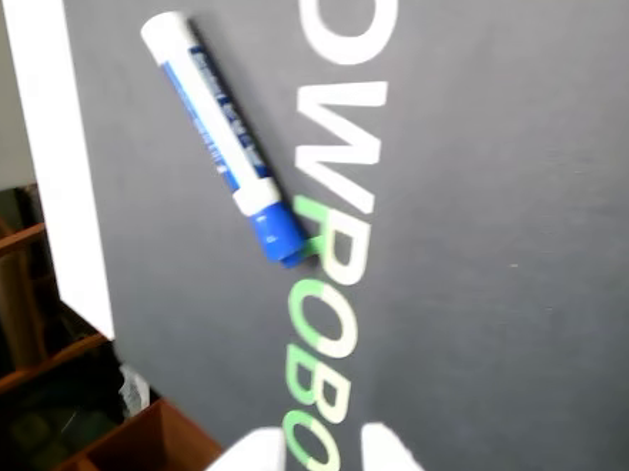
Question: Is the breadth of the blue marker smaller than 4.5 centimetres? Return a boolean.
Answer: true

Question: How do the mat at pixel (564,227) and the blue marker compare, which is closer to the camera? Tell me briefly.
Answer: The mat is closer to the camera.

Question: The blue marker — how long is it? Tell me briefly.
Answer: Somewhere around 11.9 centimetres.

